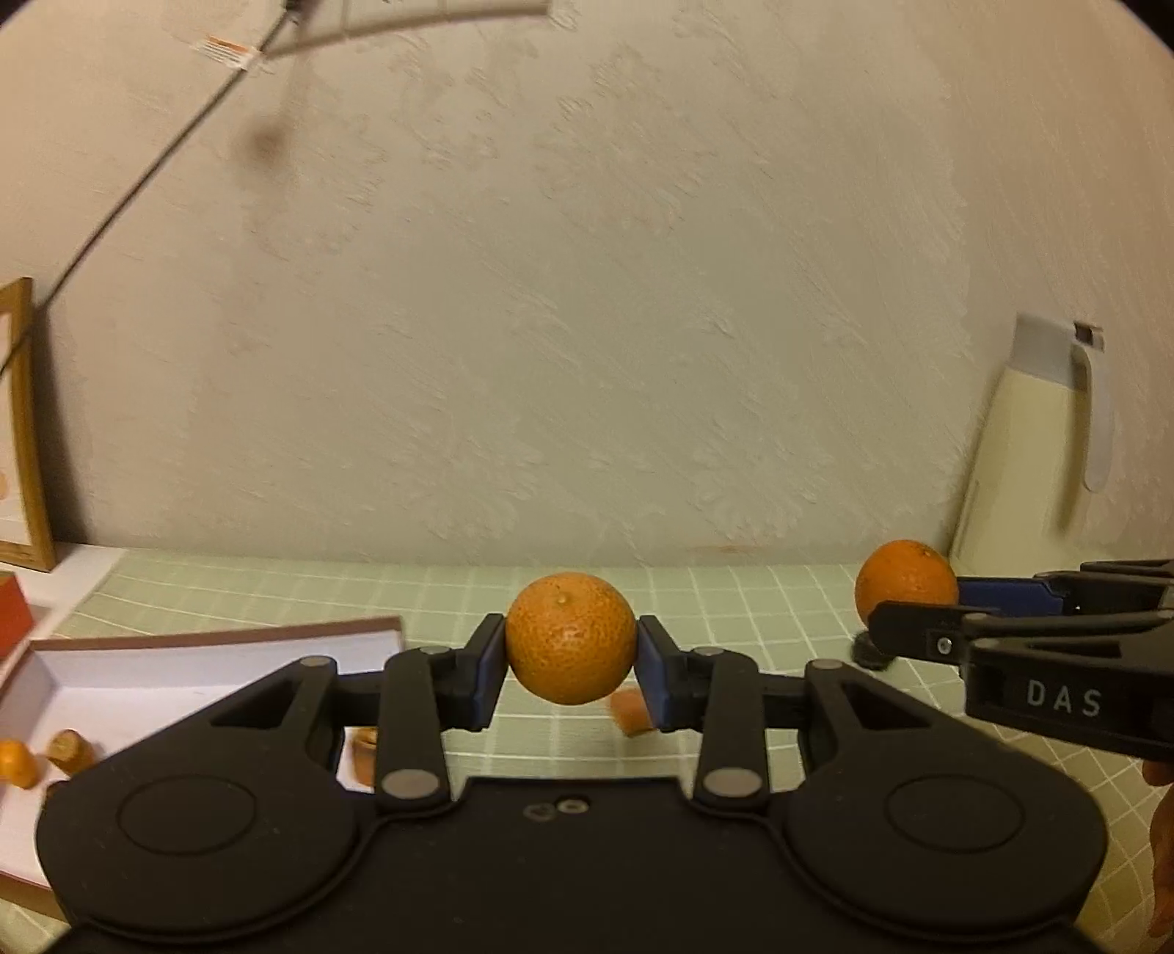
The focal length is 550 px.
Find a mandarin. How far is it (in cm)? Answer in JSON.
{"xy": [571, 637], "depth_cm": 13.7}
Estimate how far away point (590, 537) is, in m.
0.500
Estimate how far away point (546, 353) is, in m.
0.436
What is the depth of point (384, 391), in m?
0.444
